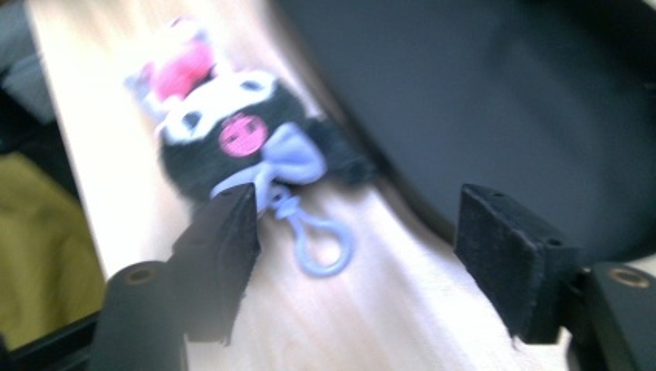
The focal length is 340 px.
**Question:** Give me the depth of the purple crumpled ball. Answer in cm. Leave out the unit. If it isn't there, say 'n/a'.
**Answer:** n/a

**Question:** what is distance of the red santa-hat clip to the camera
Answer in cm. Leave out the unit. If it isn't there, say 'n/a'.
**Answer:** n/a

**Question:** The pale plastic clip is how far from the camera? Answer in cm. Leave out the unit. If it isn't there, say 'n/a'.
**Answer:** 17.4

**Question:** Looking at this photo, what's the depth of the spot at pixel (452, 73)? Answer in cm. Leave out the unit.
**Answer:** 19.7

